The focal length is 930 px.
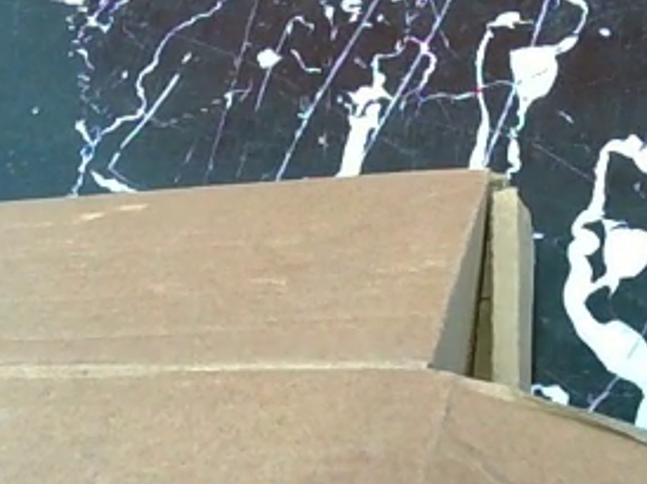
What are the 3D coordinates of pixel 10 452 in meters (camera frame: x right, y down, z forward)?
(-0.035, 0.024, 0.106)

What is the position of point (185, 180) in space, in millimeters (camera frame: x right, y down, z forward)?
(-39, -17, 279)

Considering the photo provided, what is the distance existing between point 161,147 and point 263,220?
11.3 centimetres

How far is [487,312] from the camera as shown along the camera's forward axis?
6.00 inches

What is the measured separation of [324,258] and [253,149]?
12.7 centimetres

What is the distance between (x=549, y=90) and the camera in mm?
258

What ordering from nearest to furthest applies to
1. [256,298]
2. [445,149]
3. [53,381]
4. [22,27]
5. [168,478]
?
[168,478]
[53,381]
[256,298]
[445,149]
[22,27]

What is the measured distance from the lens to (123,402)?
111 mm

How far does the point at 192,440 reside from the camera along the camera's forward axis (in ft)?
0.34

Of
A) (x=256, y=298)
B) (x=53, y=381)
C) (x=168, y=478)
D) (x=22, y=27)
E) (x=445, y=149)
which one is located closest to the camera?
(x=168, y=478)

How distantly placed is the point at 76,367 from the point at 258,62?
18.4 centimetres

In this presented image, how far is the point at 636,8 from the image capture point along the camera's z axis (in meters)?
0.26

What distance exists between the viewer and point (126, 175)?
0.940 ft

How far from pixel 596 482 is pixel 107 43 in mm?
254

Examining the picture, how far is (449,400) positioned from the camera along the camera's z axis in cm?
10.1

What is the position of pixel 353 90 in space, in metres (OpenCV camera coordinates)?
(0.009, -0.043, 0.277)

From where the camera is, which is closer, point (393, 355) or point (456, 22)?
point (393, 355)

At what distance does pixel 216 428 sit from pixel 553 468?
3.7 centimetres

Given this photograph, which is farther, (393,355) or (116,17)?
(116,17)

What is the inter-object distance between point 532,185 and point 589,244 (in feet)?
0.08

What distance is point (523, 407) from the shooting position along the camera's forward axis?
100 mm

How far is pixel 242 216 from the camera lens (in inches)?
7.43

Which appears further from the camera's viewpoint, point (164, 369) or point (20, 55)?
point (20, 55)
